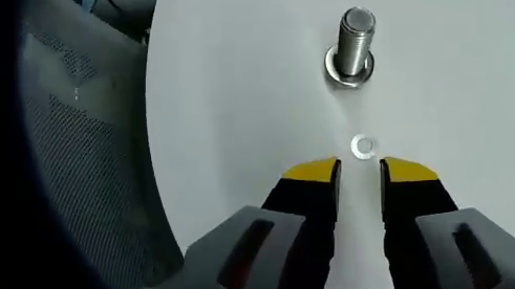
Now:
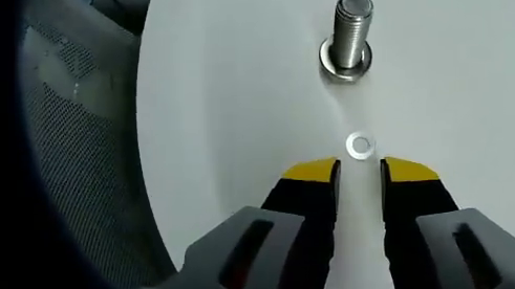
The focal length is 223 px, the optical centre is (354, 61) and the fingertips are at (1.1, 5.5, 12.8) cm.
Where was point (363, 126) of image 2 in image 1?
[366, 128]
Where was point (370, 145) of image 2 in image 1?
[374, 146]
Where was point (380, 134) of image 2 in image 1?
[382, 135]
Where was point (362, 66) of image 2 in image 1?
[365, 73]
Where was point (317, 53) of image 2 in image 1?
[321, 61]
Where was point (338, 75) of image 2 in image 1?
[342, 82]
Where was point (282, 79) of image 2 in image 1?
[288, 84]
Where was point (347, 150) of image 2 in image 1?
[352, 151]
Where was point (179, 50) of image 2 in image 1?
[184, 56]
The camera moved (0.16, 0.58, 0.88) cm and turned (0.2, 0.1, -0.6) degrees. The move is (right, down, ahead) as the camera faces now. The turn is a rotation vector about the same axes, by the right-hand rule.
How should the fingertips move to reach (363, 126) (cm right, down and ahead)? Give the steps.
Same point in image 1: (366, 128)
Lens distortion: small
Without the rotation = (366, 128) rotated by (-0.2, -0.1, 0.6) degrees = (365, 129)
Disparity in y = 129 - 126 = 3 px, too small to triangulate
Estimated depth ~ 14.6 cm
Right of the camera = (x - centre x) * depth / focal length = (363 - 354) * 14.6 / 223 = 0.6 cm
Down from the camera = (y - centre y) * depth / focal length = (126 - 61) * 14.6 / 223 = 4.3 cm
From the fingertips = (right, down, depth) - fingertips = (0.6, 4.3, 14.6) - (1.1, 5.5, 12.8) = (-0.5, -1.2, 1.8) cm
Would closing now pinch that exact spot? no
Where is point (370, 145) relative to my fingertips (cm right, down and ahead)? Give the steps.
Same point in image 1: (374, 146)
Lens distortion: small
Without the rotation = (374, 146) rotated by (-0.2, -0.1, 0.6) degrees = (373, 147)
Disparity in x = 373 - 370 = 3 px, too small to triangulate
Estimated depth ~ 14.0 cm
Right of the camera ~ 1.1 cm
Down from the camera ~ 5.6 cm
From the fingertips = (right, down, depth) - fingertips = (1.1, 5.6, 14.0) - (1.1, 5.5, 12.8) = (0.0, 0.1, 1.2) cm
Would closing now pinch that exact spot? maybe
